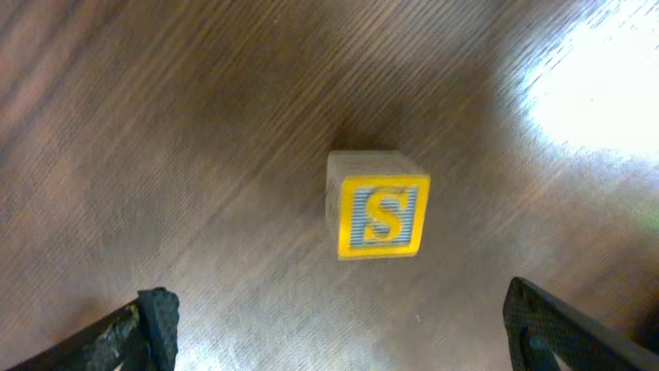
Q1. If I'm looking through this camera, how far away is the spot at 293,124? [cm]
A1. 12.8 cm

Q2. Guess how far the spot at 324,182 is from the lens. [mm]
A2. 138 mm

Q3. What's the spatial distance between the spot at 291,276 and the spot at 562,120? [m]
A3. 0.139 m

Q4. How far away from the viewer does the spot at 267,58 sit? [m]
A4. 0.119 m

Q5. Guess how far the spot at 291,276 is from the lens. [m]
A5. 0.151 m

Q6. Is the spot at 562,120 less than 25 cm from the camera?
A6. yep

